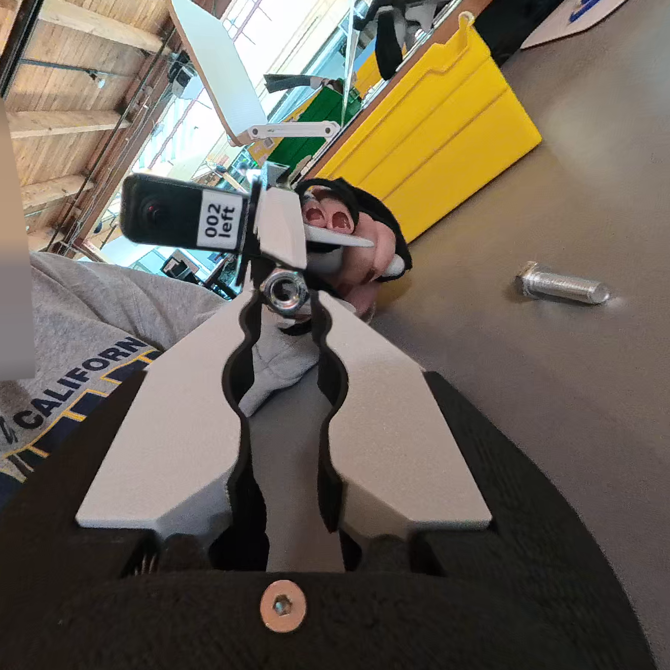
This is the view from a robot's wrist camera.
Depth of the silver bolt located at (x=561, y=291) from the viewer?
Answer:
roughly 19.2 cm
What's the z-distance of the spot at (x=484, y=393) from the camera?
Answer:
roughly 19.7 cm
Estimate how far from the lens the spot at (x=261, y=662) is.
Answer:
roughly 4.5 cm
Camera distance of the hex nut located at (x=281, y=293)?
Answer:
roughly 14.6 cm
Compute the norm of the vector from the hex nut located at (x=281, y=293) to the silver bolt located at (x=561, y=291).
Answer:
roughly 12.9 cm
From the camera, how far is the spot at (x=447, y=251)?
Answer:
roughly 33.2 cm
